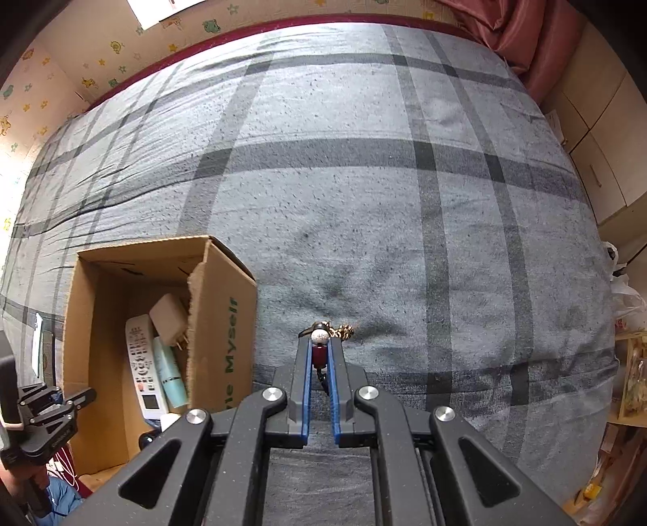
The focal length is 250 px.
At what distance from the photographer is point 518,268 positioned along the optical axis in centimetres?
23.3

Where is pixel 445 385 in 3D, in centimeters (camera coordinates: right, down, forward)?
(12.9, 10.8, 21.4)

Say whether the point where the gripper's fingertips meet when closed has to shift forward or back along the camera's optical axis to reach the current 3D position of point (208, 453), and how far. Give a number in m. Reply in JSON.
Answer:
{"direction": "back", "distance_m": 0.072}

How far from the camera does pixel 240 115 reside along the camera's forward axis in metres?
0.351

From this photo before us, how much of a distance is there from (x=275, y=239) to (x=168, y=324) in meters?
0.160

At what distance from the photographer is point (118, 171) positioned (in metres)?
0.383

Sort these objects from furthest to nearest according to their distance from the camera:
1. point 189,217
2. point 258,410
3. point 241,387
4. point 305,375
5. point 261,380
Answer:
point 189,217
point 261,380
point 241,387
point 305,375
point 258,410

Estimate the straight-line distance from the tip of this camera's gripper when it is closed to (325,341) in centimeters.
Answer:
1.0

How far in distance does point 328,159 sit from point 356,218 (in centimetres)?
9.7

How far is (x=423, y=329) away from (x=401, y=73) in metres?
0.468

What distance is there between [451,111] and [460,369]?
0.397m

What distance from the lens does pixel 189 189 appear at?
320mm

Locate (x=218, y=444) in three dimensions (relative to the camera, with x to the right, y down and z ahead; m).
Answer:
(-0.033, 0.053, 0.063)

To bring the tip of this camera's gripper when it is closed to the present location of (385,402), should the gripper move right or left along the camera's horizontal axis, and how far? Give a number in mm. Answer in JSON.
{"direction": "right", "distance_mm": 21}

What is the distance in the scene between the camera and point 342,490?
0.197m

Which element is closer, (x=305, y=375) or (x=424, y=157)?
(x=305, y=375)

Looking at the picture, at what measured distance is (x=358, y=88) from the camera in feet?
1.105

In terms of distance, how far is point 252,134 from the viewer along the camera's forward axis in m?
0.332

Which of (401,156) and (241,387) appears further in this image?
(401,156)

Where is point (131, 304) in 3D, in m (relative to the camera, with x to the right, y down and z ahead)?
(-0.273, 0.034, 0.284)

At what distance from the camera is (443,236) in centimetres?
25.7

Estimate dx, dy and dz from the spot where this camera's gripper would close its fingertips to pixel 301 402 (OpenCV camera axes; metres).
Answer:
(-0.007, 0.005, -0.053)

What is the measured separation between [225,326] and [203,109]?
0.458 meters

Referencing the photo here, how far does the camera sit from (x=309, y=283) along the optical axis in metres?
0.264

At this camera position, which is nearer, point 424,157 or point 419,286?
point 419,286

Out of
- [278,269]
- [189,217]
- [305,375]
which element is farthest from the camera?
[189,217]

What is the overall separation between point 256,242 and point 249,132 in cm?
20.2
